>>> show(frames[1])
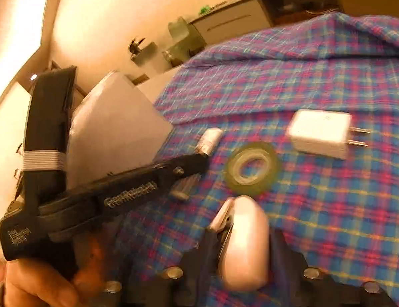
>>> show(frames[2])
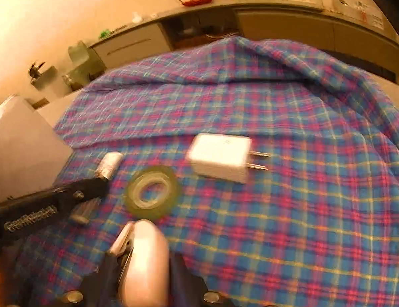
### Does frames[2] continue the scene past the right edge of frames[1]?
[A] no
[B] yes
[B] yes

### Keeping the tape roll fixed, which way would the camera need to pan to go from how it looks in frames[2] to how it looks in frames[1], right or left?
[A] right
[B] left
[B] left

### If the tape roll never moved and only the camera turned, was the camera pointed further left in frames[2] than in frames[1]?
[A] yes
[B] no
[B] no

